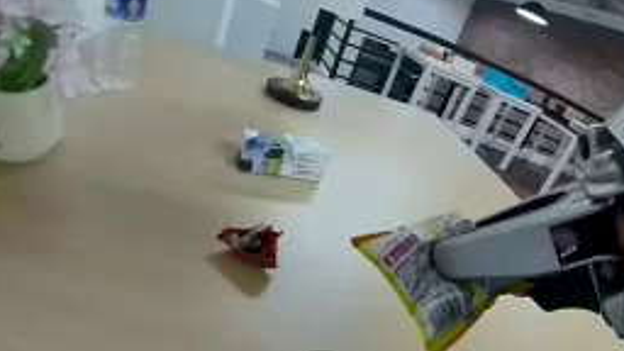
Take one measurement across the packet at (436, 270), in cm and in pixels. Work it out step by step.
Real size: about 7.3 cm
Opposite edges: (400, 227), (476, 319)
Size in the image = sqrt((476 - 400)^2 + (319 - 227)^2) = 119 px
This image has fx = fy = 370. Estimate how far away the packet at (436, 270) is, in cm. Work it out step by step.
Depth = focal length * real size / size in the image = 370 * 7.3 / 119 = 22.7 cm
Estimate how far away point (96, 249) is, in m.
0.282
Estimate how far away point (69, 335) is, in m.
0.211
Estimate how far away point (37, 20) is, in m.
0.271
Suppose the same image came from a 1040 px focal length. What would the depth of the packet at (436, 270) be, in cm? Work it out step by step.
Depth = focal length * real size / size in the image = 1040 * 7.3 / 119 = 63.8 cm
